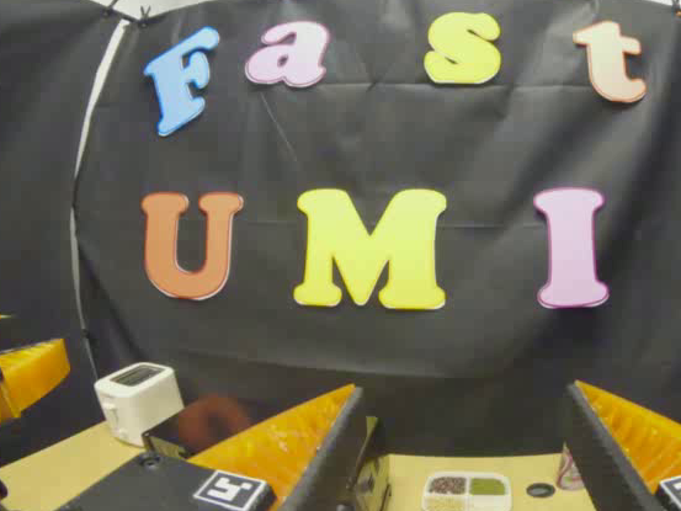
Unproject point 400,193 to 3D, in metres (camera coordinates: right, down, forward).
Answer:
(0.128, -0.151, 0.835)

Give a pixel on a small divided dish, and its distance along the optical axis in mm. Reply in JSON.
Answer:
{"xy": [467, 498], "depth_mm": 557}

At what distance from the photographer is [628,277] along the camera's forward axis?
0.680 m

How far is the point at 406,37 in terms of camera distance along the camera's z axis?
2.777 ft

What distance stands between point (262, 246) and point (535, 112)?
708 millimetres

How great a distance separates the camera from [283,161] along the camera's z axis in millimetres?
887

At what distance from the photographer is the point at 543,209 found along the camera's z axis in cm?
73.7

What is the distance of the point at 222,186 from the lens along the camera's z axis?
0.897m

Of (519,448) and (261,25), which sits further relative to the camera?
(261,25)

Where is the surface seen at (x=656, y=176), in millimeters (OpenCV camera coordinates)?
(708, -207, 666)

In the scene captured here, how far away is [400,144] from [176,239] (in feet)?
1.935

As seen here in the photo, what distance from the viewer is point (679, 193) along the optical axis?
64.1 cm

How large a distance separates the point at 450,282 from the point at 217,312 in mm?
530

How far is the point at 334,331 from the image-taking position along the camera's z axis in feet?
2.806

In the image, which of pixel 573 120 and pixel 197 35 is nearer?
pixel 573 120

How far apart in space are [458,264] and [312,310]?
1.117ft

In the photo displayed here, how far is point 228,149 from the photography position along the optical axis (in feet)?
2.958
